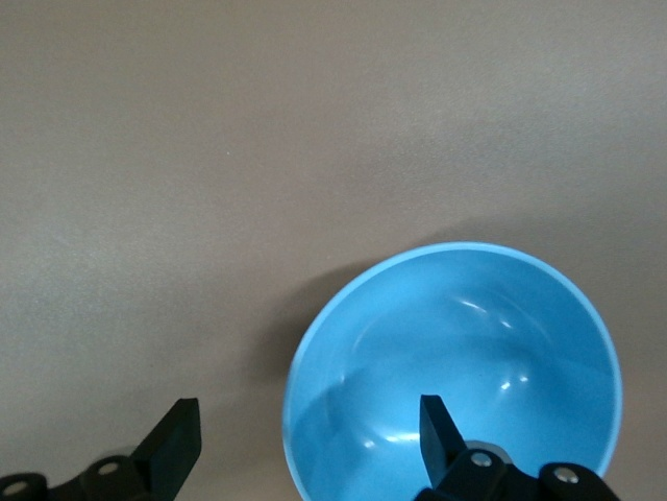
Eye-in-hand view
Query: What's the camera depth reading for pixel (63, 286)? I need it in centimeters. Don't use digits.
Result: nineteen centimetres
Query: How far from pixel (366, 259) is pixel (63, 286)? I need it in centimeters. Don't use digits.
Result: fifteen centimetres
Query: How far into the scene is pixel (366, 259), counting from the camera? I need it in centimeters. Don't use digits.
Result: twenty centimetres
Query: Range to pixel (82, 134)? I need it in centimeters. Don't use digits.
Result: nineteen centimetres
